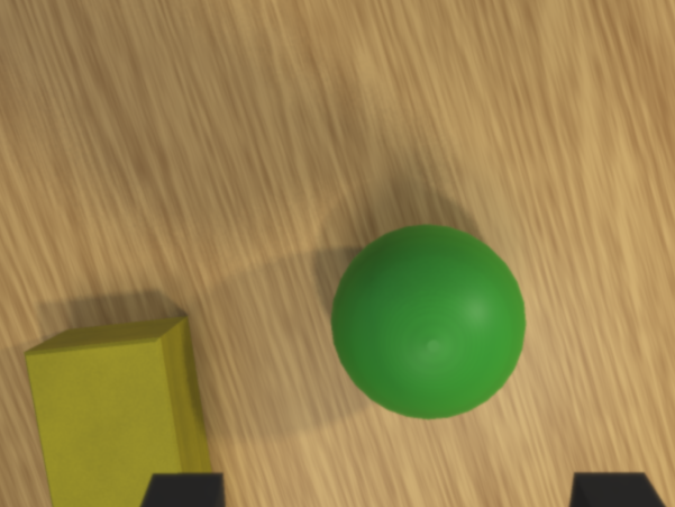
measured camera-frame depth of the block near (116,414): 25cm
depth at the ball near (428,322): 21cm
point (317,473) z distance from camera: 28cm
